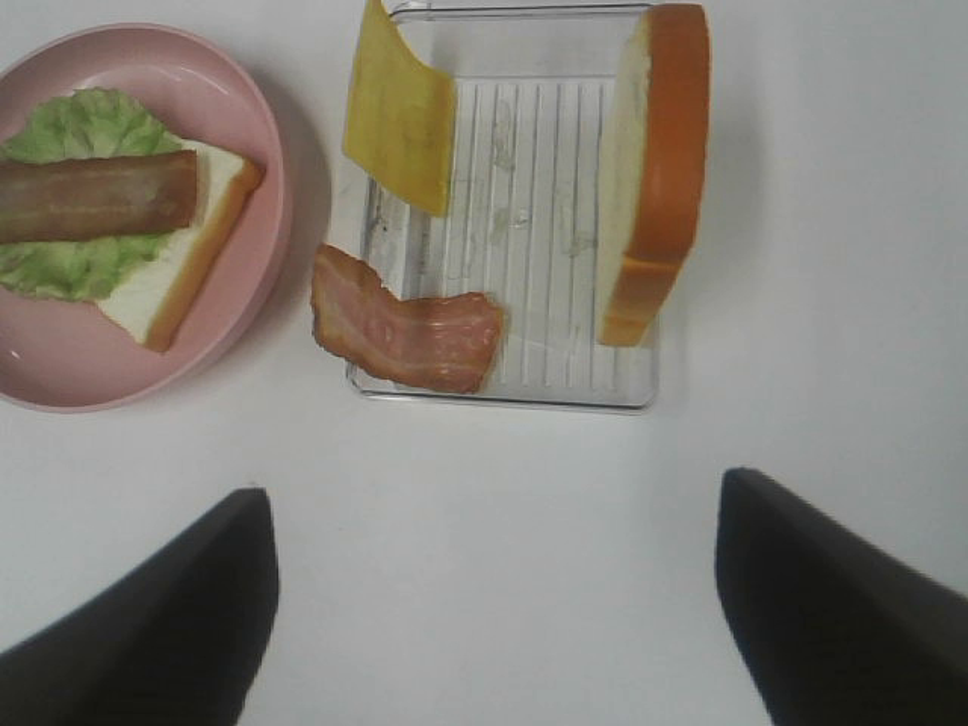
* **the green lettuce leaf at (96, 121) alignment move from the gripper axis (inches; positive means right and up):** -7.6, +1.4
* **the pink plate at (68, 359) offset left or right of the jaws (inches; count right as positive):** -8.1
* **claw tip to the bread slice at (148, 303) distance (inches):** 12.0
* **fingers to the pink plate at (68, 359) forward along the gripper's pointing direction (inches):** 10.4
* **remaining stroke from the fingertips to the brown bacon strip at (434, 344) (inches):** 9.2
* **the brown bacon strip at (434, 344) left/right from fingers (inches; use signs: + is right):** -0.7
